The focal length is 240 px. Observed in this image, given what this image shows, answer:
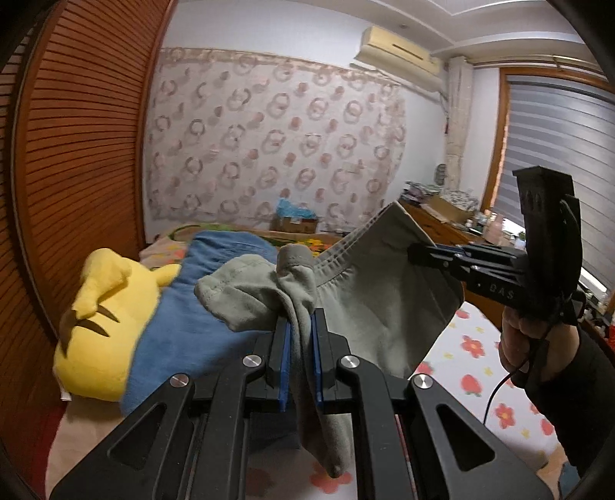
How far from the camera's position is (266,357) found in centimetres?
8.2

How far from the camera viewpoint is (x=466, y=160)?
1.695 meters

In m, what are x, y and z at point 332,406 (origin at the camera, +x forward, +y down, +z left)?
(0.065, 0.047, -0.010)

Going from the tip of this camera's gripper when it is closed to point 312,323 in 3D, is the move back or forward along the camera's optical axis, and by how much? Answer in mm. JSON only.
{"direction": "back", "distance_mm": 24}

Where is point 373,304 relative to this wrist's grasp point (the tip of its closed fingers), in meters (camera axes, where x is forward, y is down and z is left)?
(0.039, 0.000, -0.055)

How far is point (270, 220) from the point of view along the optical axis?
2.085 m

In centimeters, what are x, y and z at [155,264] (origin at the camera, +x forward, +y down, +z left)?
(84.8, 2.5, 59.9)

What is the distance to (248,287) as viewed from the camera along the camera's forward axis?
0.127 m

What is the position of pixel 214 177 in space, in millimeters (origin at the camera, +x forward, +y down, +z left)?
(1850, -688, 741)

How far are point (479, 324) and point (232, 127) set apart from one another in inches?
79.74

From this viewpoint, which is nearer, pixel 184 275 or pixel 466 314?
pixel 184 275

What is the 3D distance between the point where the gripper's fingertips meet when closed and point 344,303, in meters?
0.044

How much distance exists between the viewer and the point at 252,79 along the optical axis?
1.520m

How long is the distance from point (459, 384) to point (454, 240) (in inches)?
61.77

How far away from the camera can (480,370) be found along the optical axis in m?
0.292

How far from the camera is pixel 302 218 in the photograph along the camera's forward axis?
192.3cm

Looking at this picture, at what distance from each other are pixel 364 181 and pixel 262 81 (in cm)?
128.4

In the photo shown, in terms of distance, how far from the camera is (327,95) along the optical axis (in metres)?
1.672

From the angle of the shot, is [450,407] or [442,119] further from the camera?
[442,119]

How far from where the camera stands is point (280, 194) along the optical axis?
6.563ft

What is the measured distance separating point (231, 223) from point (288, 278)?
6.675ft

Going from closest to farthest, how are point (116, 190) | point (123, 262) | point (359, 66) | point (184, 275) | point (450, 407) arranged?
point (450, 407), point (184, 275), point (123, 262), point (116, 190), point (359, 66)

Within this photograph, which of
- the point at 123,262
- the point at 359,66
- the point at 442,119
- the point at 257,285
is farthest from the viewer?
the point at 442,119

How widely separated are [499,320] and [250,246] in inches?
61.68

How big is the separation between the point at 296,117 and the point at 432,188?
4.568 feet

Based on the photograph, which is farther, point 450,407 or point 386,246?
point 386,246

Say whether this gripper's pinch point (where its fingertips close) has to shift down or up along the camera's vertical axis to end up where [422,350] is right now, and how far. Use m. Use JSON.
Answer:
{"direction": "down", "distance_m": 0.040}
